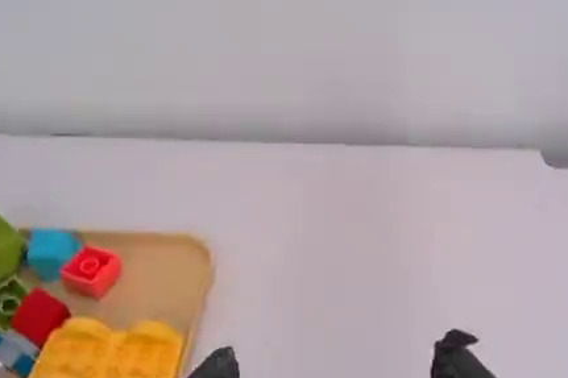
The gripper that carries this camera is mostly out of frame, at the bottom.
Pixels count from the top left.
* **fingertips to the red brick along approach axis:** 22.1 centimetres.
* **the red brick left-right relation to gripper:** Left.
